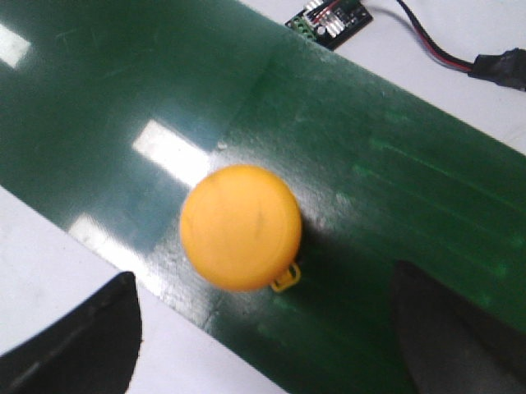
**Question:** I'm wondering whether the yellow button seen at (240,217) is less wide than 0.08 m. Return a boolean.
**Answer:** True

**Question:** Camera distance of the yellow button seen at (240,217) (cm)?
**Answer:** 12.8 cm

